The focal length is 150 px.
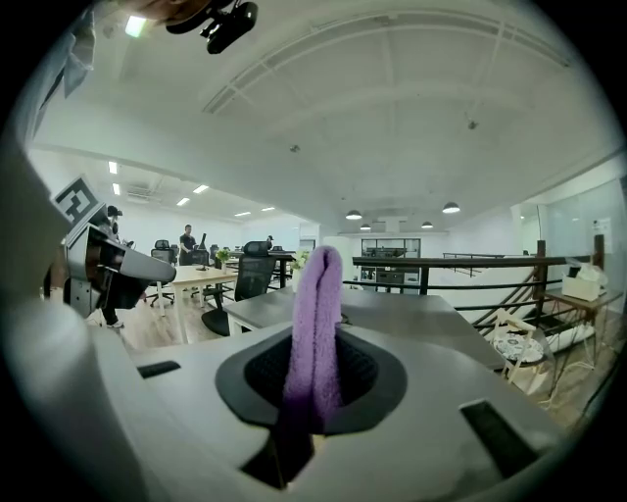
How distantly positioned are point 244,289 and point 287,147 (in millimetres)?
3148

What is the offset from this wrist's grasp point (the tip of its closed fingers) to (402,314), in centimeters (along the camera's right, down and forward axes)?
(45.4, 28.8, 55.4)

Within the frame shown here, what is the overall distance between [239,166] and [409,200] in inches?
221.67

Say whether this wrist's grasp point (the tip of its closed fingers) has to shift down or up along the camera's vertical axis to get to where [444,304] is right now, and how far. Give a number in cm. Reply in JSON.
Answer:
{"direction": "down", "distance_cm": 30.0}

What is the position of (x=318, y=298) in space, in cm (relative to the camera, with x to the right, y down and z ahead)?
(0.2, 3.2, 9.1)

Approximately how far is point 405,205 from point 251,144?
5702mm

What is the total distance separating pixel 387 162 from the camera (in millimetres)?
3276

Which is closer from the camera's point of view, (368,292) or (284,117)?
(368,292)

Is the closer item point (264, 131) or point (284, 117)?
point (284, 117)

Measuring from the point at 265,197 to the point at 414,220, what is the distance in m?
6.158

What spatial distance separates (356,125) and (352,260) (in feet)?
10.108

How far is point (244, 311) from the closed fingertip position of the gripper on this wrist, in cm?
72.4

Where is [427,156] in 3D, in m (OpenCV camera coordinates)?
(2.757, -2.251, 2.761)

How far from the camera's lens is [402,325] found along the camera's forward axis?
55.6 cm

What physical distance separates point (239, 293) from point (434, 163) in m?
4.958

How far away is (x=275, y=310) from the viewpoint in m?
0.726

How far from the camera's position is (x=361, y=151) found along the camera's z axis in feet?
10.000

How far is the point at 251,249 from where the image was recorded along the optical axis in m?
1.514

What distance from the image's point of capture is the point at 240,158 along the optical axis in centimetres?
242.6

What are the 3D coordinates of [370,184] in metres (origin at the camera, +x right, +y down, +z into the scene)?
(1.765, -2.011, 4.328)

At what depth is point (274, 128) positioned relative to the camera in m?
2.447

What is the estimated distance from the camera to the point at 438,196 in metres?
4.211

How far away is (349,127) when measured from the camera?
2.433 m

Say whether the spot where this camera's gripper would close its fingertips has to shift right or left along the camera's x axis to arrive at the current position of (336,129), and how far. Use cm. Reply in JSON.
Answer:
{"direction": "right", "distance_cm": 43.7}

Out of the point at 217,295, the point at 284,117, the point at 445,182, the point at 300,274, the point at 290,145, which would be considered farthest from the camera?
the point at 445,182

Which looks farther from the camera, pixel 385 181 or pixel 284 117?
pixel 385 181

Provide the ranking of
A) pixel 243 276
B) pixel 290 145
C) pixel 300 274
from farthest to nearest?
pixel 290 145
pixel 243 276
pixel 300 274
